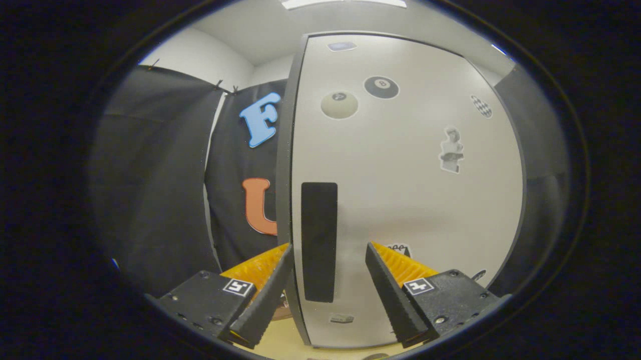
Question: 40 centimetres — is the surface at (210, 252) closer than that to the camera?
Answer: nope

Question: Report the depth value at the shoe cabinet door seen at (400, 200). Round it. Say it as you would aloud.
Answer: eighteen centimetres

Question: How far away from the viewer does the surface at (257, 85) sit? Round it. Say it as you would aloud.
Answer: ninety-two centimetres

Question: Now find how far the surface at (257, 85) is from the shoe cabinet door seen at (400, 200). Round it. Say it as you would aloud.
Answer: one hundred twenty-nine centimetres

